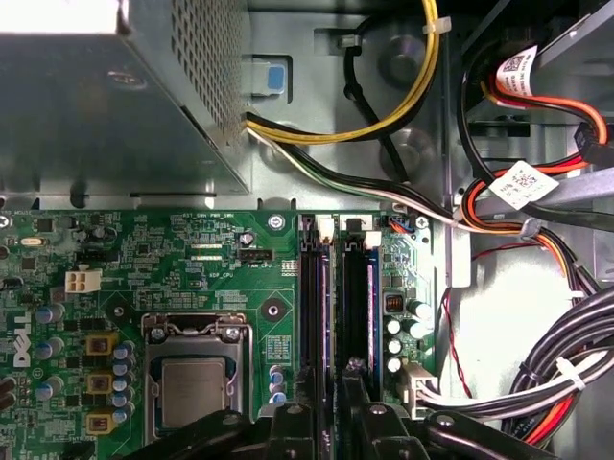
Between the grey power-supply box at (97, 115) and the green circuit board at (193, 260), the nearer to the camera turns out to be the grey power-supply box.
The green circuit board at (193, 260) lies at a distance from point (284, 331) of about 57 millimeters.
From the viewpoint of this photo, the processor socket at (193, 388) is 179 millimeters away.
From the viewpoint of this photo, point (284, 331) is 186 millimeters away.
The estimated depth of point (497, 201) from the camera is 157 millimeters.
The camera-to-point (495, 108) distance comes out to 180 millimeters.
